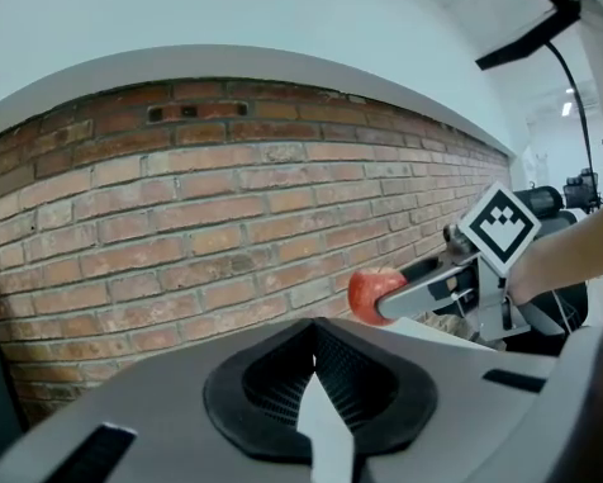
what is distance of the apple at 370,289 to the camera
Use cm.
20.8 cm
Report the depth value at point 323,308. Use cm.
48.3 cm
From the camera, how far is point 297,56 (cm)?
28.9 cm
Which one is farther, camera-wise: point 441,213 or point 346,296?
Point 441,213
how far apart point 297,56 and the apple at 370,289
Use cm.
44.3 cm
